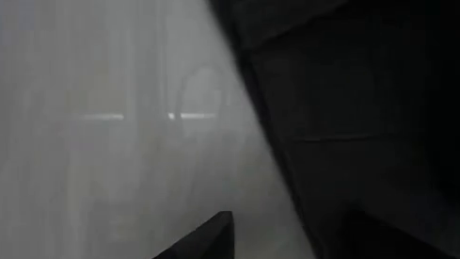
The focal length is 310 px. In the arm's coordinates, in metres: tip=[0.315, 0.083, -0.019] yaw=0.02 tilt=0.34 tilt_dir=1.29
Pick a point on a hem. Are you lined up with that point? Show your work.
Hem: at (335, 254)
Spot straight below the gripper: (291, 223)
Offset right in the image ≈ 0.015 m
Offset up in the image ≈ -0.010 m
Image right, in the arm's axes = (cos(yaw), sin(yaw)) = (cos(0.02), sin(0.02)) = (1.000, 0.020)
Image up, in the arm's axes = (-sin(yaw), cos(yaw)) = (-0.020, 1.000)
Move = offset right × image right + offset up × image up = 0.015 × (1.000, 0.020) + (-0.010) × (-0.020, 1.000) = (0.015, -0.010) m
New position = tip + move = (0.315, 0.083) + (0.015, -0.010) = (0.330, 0.073) m
Length of the move = √(0.015² + (-0.010)²) = 0.018 m
Lined up (within 0.02 m)? 0.018 < 0.02, so yes
